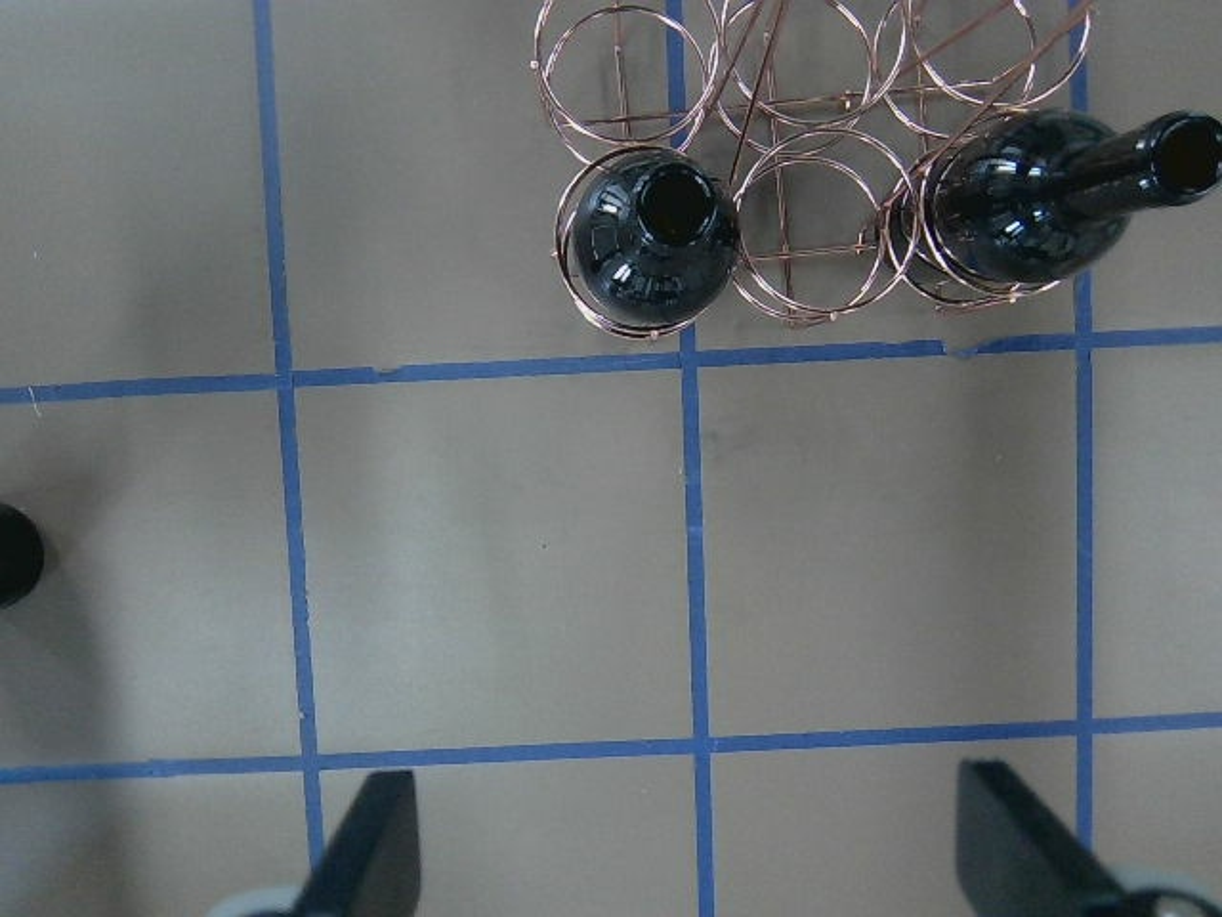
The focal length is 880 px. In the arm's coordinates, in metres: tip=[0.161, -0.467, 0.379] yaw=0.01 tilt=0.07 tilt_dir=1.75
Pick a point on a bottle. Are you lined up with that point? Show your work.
Bottle: pixel (655, 224)
Spot straight below the gripper: (645, 540)
Error right in the picture ≈ 0.001 m
Error up in the picture ≈ 0.129 m
Picture right, in the arm's axes = (cos(yaw), sin(yaw)) = (cos(0.01), sin(0.01)) = (1.000, 0.010)
Picture up, in the arm's axes = (-sin(yaw), cos(yaw)) = (-0.010, 1.000)
Move = error right × picture right + error up × picture up = 0.001 × (1.000, 0.010) + 0.129 × (-0.010, 1.000) = (0.000, 0.129) m
Target = tip + move = (0.161, -0.467) + (0.000, 0.129) = (0.161, -0.338) m
Length of the move = √(0.000² + 0.129²) = 0.129 m
Lined up (within 0.02 m)? 0.129 ≥ 0.02, so no
